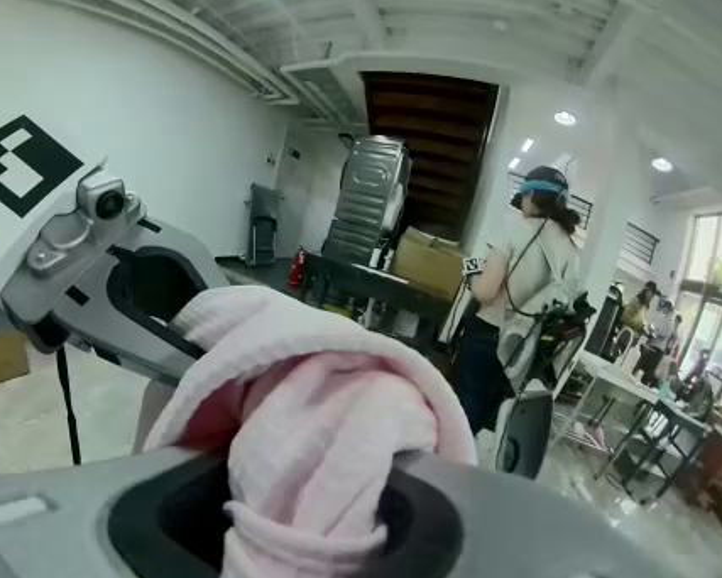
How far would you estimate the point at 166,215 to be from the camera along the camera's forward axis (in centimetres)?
207.1

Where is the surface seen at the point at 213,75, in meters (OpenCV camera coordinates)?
(-1.377, -2.321, 1.961)

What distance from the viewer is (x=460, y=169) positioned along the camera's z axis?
3.005m

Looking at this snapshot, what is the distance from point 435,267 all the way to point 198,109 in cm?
274.0

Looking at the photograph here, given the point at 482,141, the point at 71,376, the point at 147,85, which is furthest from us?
the point at 482,141

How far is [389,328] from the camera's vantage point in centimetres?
243.4

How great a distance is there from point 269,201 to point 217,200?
820mm

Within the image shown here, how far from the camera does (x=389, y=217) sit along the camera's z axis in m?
2.438

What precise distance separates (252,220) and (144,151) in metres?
1.585

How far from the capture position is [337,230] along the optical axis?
2468 mm

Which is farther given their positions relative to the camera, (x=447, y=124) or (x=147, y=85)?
(x=447, y=124)

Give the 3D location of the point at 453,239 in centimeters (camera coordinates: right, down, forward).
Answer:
(108.4, -57.3, 300.3)

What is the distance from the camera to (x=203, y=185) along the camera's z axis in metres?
2.391

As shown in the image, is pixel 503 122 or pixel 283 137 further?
pixel 283 137

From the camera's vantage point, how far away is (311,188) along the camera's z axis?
4431 millimetres

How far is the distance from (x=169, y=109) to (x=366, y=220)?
217.3 cm

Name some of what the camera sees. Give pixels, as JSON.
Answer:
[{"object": "headset", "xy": [545, 186]}, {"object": "cloth", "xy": [325, 418]}]

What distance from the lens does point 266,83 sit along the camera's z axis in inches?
91.48
